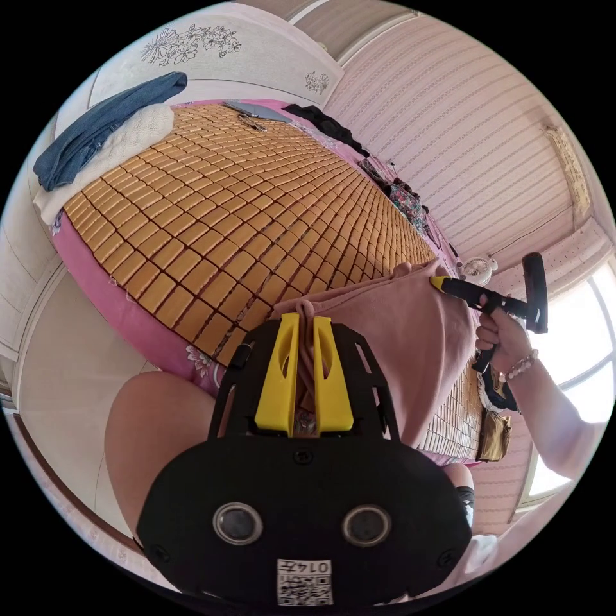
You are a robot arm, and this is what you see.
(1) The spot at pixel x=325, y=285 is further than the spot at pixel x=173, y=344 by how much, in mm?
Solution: 109 mm.
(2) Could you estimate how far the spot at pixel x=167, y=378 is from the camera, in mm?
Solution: 135 mm.
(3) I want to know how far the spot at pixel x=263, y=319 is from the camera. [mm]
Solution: 193 mm.
